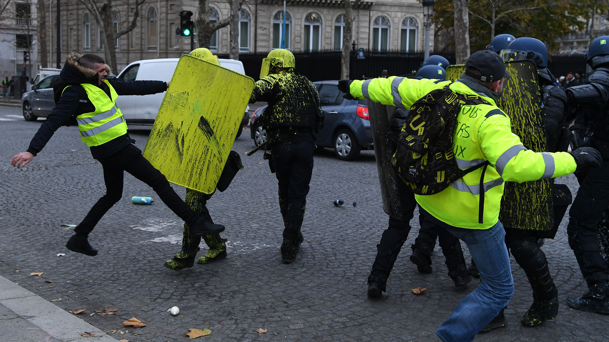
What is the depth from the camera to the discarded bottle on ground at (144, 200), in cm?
723.4
